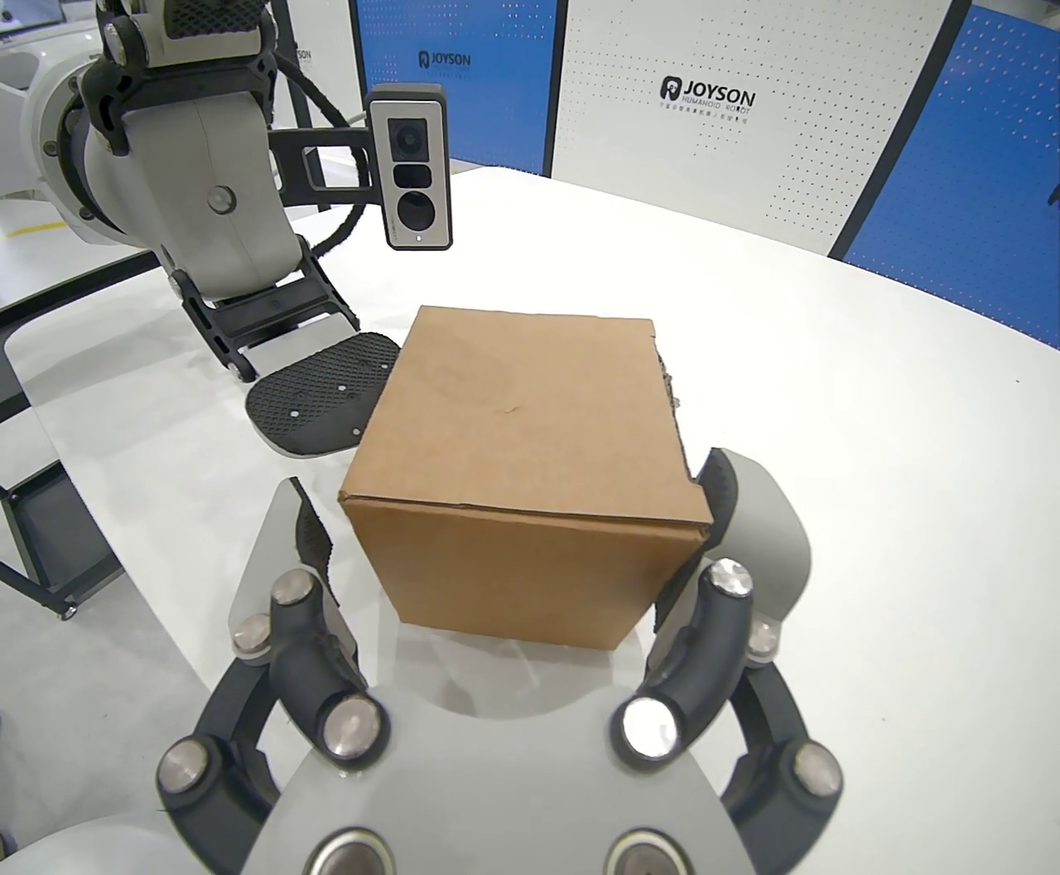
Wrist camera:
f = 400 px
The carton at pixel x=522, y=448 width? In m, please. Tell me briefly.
Probably around 0.080 m.
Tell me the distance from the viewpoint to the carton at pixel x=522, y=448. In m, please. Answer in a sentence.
Its depth is about 0.097 m.
